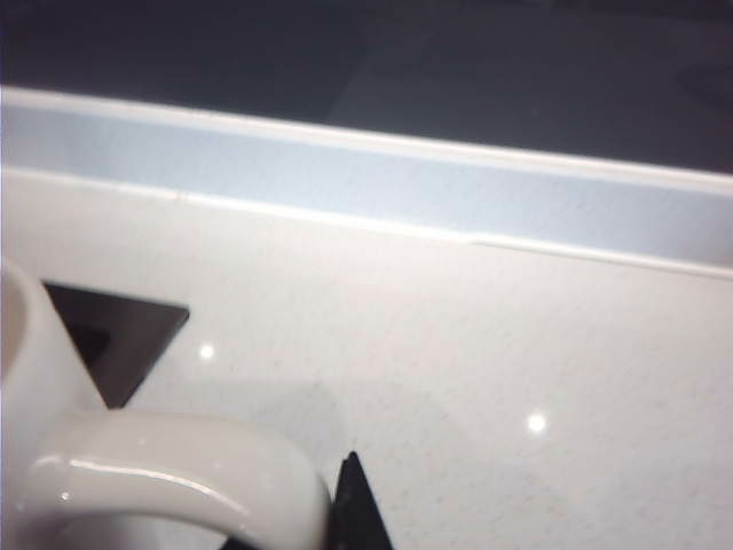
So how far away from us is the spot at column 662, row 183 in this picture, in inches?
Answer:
11.1 in
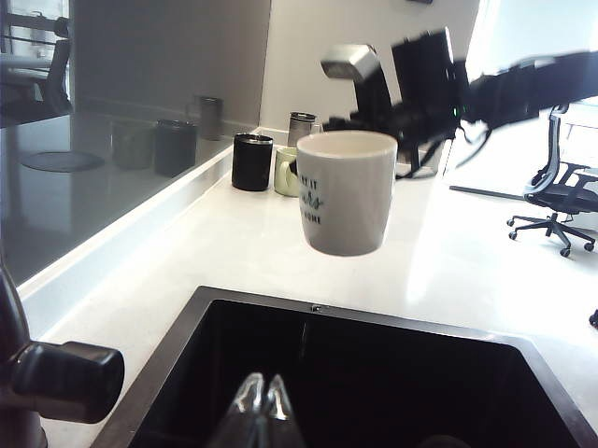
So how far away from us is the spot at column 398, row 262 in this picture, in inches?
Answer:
26.7 in
